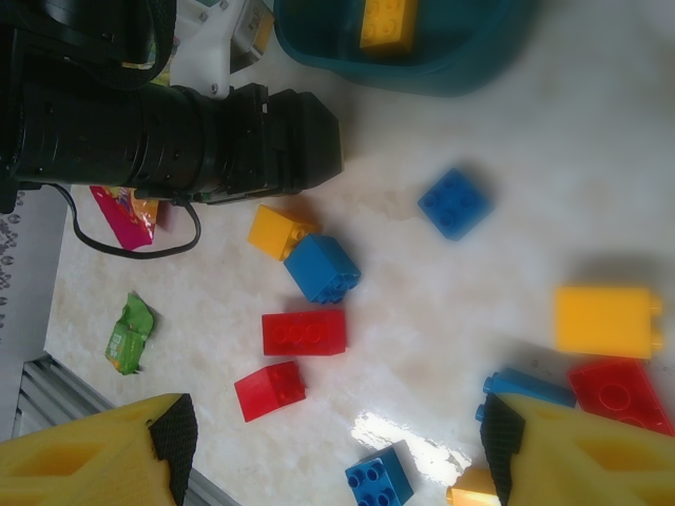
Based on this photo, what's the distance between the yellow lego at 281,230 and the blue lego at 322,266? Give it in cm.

Roughly 4.7cm

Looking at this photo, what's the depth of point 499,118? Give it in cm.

Roughly 25.5cm

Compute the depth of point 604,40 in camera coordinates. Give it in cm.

Roughly 22.6cm

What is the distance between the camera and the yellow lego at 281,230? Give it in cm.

Roughly 30.7cm

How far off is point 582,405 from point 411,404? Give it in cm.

Roughly 10.5cm

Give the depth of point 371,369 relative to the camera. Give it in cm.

Roughly 29.4cm

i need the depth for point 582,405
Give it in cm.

Roughly 20.1cm

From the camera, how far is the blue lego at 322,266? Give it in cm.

Roughly 28.4cm

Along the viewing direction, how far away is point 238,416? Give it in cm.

Roughly 36.3cm

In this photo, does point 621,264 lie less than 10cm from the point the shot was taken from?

No

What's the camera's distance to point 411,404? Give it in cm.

Roughly 27.5cm

